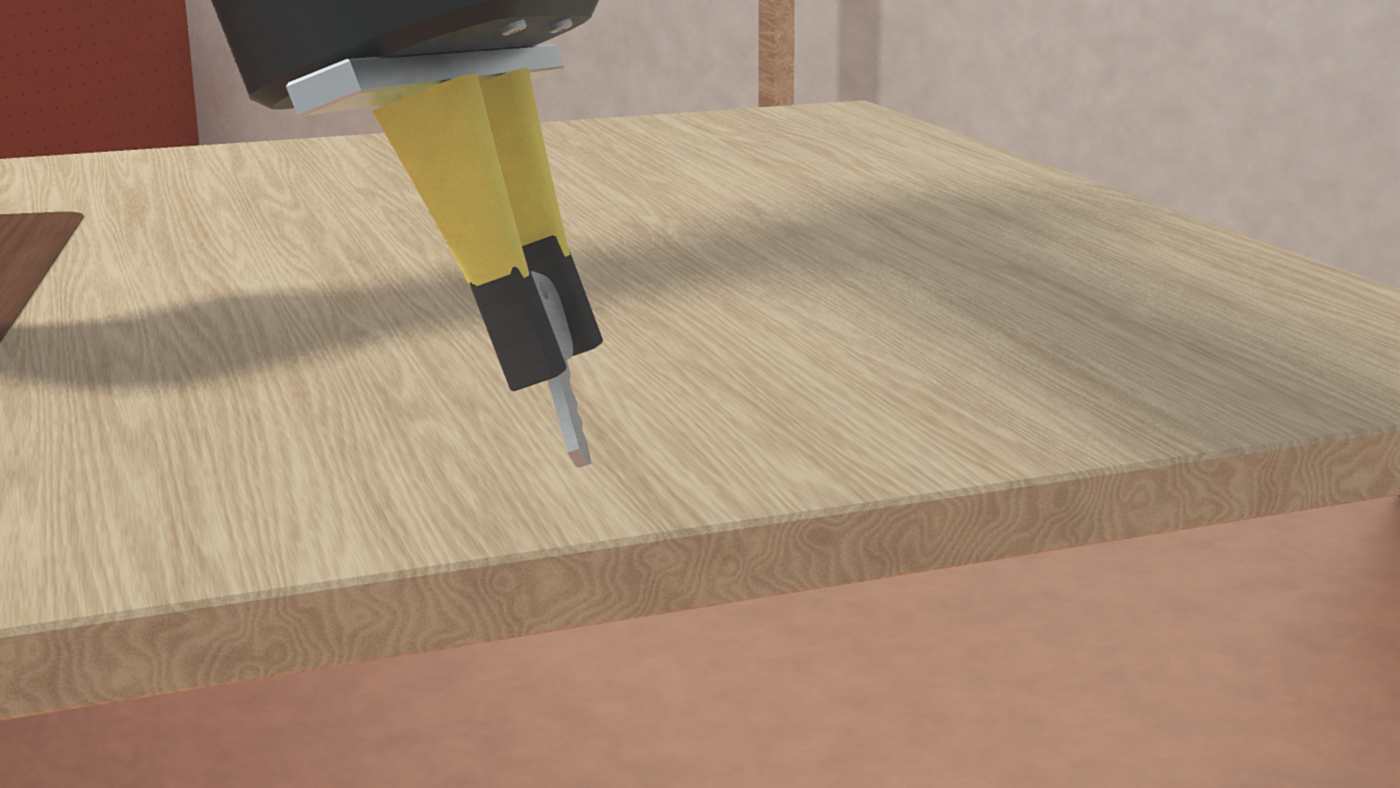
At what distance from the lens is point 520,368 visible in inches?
13.89

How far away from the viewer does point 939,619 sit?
7.813ft

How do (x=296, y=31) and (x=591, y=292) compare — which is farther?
(x=591, y=292)

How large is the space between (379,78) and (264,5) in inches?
1.01

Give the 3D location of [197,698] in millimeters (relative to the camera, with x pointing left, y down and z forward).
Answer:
(614, 372, 2189)

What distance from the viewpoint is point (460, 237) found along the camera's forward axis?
13.72 inches

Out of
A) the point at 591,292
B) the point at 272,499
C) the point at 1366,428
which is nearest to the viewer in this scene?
the point at 272,499

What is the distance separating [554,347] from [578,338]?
1.03 inches

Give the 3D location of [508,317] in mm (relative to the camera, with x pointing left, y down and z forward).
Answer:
(38, -15, 351)

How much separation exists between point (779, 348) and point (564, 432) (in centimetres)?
41.4

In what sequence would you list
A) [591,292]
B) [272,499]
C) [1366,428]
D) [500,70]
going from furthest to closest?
[591,292] > [1366,428] > [272,499] > [500,70]

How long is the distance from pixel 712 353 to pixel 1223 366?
0.699 ft

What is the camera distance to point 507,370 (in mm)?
353

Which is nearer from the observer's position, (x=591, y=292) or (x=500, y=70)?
(x=500, y=70)

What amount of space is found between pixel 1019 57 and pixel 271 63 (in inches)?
142.13

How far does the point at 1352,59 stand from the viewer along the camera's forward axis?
344.0 cm

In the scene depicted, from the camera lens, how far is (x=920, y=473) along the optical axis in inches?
24.76

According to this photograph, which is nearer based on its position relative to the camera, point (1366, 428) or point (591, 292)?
point (1366, 428)

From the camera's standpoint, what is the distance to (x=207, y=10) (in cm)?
498.8

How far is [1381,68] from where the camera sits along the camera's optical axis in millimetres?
3417

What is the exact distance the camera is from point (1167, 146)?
3675mm

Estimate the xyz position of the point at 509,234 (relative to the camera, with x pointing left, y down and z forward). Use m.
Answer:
(0.037, -0.031, 0.348)

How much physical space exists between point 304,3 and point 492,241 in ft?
0.20
